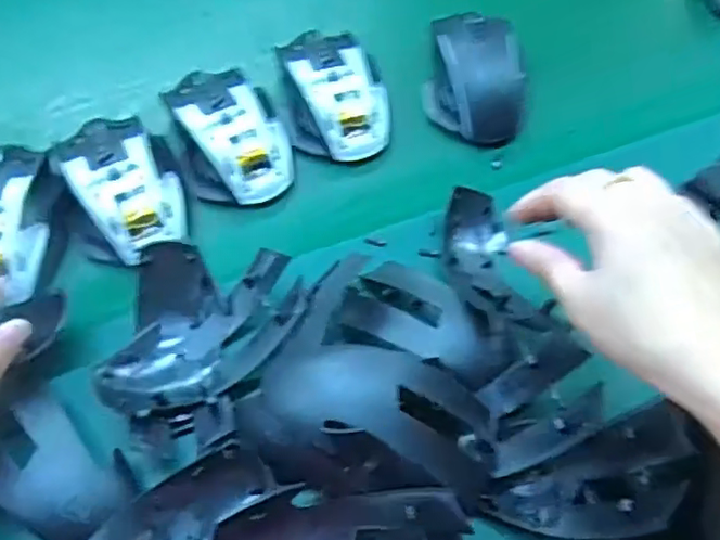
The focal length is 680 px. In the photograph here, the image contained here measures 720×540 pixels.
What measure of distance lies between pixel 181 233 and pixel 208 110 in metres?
0.083

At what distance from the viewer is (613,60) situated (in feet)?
1.832

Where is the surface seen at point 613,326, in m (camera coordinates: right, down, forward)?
(0.103, 0.023, 0.275)

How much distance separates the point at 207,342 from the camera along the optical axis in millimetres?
390

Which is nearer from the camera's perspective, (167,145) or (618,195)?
(618,195)

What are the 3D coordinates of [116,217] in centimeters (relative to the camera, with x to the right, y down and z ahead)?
(-14.9, -3.2, 42.1)

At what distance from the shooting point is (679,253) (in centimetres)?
27.7

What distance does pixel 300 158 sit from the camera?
47.6 centimetres

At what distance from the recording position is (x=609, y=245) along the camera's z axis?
284mm

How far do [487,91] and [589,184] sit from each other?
0.572 feet

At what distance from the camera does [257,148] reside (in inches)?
17.71

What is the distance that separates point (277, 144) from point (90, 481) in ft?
0.769

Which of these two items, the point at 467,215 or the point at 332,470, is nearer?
the point at 332,470

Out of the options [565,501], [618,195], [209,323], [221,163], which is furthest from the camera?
[221,163]

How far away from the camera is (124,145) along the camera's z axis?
43.5 cm

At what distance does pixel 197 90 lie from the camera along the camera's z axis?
1.524 feet

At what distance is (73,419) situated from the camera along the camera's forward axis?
1.159 ft

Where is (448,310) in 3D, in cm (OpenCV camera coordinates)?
(4.9, 2.2, 37.5)

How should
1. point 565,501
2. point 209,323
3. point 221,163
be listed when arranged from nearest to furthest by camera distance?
point 565,501
point 209,323
point 221,163

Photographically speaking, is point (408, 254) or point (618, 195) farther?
point (408, 254)

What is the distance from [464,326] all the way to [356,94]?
0.618 feet

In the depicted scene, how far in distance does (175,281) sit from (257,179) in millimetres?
97

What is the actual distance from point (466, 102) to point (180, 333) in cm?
24.5
